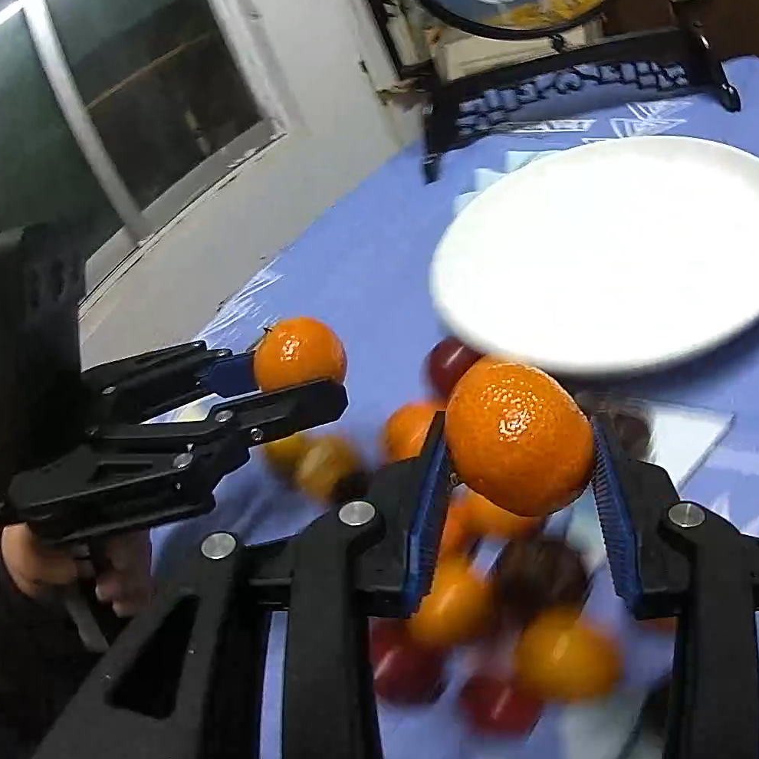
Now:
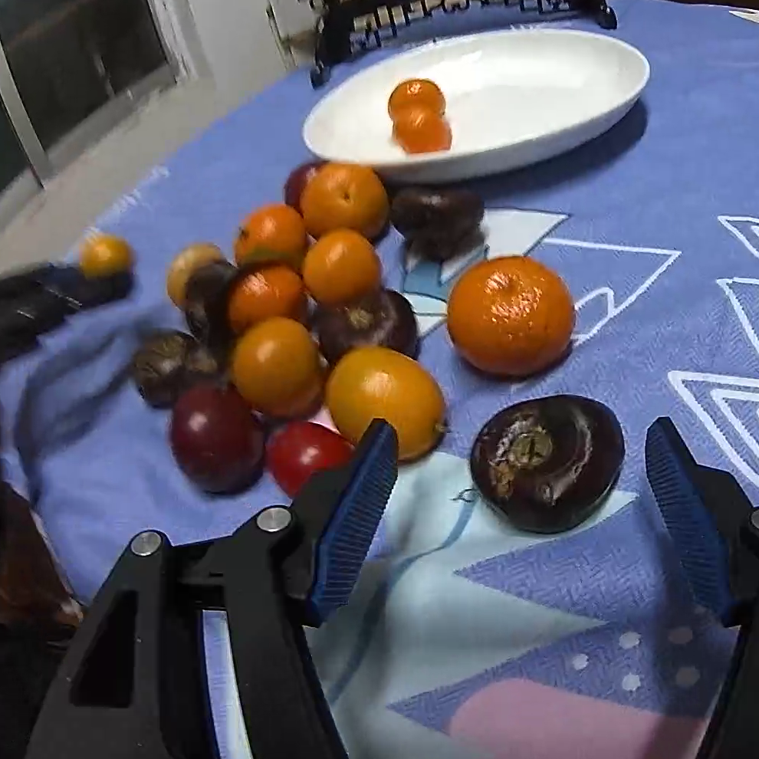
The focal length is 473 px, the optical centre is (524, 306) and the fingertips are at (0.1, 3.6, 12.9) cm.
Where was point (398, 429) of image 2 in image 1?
[581, 692]
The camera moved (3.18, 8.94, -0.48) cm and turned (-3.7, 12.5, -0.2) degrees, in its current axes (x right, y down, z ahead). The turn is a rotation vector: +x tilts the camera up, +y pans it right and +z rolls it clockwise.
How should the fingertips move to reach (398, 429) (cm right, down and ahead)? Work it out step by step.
In image 1: (581, 692)
Lens distortion: too large to triangulate
Depth by eye ≈ 14.0 cm
Right of the camera ≈ -3.9 cm
Down from the camera ≈ 3.8 cm
From the fingertips = (right, down, depth) − fingertips = (-3.9, 3.8, 14.0) − (0.1, 3.6, 12.9) = (-4.0, 0.2, 1.1) cm
Between the fingers? maybe
